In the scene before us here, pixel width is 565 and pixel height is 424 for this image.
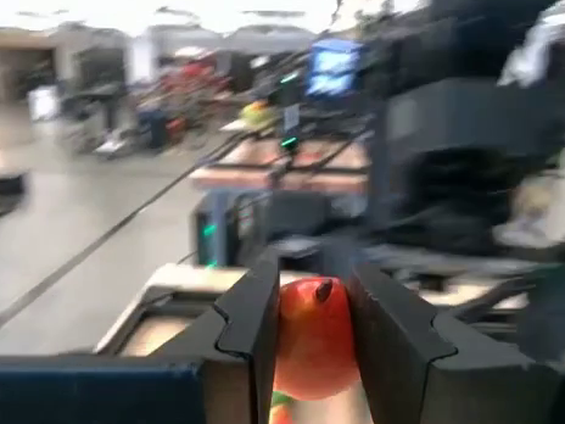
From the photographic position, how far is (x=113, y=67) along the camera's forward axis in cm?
534.6

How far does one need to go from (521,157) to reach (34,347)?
2285 mm

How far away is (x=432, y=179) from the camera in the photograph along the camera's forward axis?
0.189 meters

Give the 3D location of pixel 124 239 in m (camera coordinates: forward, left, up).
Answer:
(3.146, 1.272, -0.221)

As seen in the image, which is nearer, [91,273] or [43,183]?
[91,273]

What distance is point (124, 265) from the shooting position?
2.741 metres

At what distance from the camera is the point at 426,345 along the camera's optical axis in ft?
0.205

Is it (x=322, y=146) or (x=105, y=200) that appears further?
(x=105, y=200)

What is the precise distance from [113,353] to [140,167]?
5.100m

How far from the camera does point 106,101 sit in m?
5.478

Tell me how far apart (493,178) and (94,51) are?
614.1 cm

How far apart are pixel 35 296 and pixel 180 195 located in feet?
6.739

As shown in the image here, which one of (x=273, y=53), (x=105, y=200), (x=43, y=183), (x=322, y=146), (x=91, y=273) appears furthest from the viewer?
(x=273, y=53)

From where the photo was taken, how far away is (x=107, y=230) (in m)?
3.327

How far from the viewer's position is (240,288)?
0.278 feet

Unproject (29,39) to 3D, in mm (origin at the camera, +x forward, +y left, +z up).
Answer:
(5224, 3420, 2331)

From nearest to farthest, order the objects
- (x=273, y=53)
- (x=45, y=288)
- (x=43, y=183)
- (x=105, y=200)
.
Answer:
(x=45, y=288) → (x=105, y=200) → (x=43, y=183) → (x=273, y=53)

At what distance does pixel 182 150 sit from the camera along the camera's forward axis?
5.984 m

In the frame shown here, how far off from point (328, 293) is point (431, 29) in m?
0.167

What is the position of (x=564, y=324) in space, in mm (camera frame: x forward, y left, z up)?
(165, -118, -47)

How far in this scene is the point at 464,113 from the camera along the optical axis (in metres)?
0.160

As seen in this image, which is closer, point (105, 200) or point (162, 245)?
point (162, 245)

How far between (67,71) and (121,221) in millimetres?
3110
